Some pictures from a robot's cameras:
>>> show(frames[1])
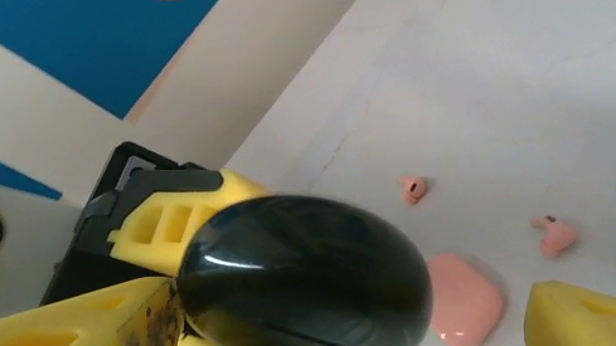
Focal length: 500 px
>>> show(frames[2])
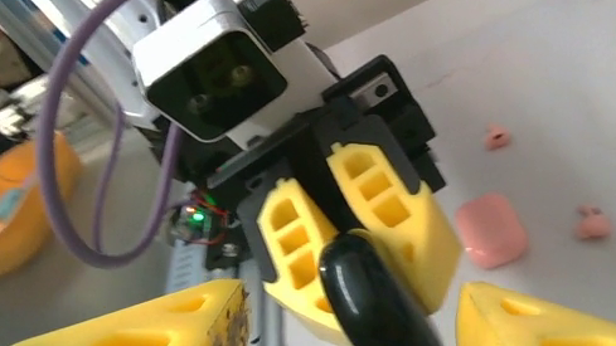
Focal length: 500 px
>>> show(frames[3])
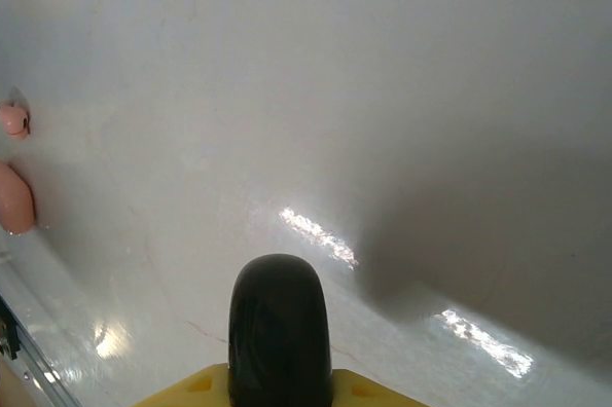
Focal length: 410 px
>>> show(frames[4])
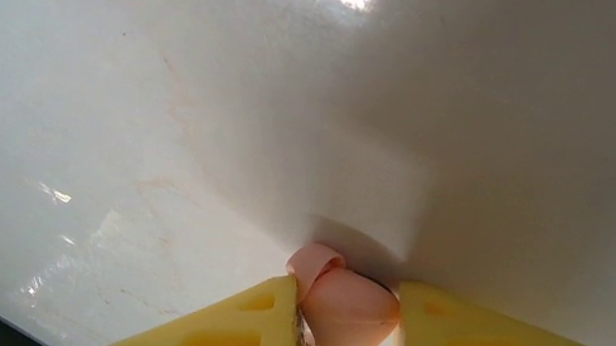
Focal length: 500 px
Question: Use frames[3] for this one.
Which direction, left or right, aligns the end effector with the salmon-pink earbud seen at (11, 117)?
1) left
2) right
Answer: 1) left

